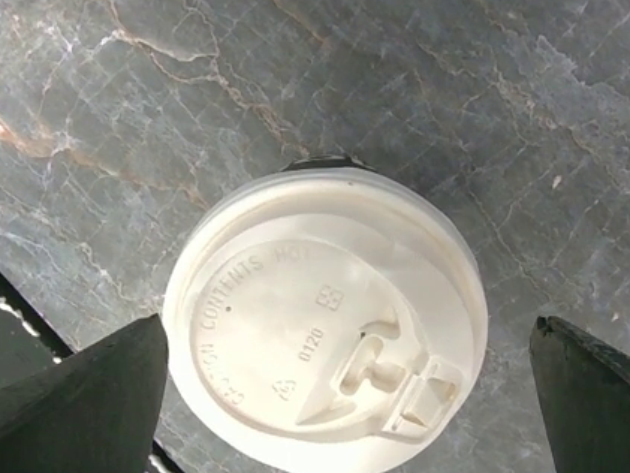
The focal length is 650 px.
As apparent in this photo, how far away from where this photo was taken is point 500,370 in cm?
30.1

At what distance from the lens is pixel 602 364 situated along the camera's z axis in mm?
106

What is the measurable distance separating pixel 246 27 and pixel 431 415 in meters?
0.167

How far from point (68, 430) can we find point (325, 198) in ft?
0.279

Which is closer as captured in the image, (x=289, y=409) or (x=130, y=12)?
(x=289, y=409)

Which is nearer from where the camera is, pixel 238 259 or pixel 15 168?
pixel 238 259

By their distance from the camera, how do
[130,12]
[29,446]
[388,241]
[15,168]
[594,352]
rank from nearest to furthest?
[29,446] < [594,352] < [388,241] < [130,12] < [15,168]

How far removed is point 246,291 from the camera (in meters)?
0.165

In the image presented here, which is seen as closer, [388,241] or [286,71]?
[388,241]

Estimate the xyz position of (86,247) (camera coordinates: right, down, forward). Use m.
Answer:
(-0.099, 0.005, 0.289)

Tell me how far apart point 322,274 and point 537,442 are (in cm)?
20.9

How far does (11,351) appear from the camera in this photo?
0.999 feet

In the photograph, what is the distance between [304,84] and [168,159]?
0.065 meters

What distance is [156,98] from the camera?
268mm

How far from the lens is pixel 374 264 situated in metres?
0.159

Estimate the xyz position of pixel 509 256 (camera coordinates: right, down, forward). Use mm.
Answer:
(87, 9, 284)

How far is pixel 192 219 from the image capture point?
0.928 ft

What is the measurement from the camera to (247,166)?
27.6cm

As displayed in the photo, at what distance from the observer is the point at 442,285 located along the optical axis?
0.161 meters

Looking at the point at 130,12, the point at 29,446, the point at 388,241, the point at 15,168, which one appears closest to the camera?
the point at 29,446

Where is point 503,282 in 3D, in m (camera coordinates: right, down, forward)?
(0.086, 0.021, 0.288)

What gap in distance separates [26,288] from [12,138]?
0.219 feet

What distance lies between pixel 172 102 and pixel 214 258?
0.400ft
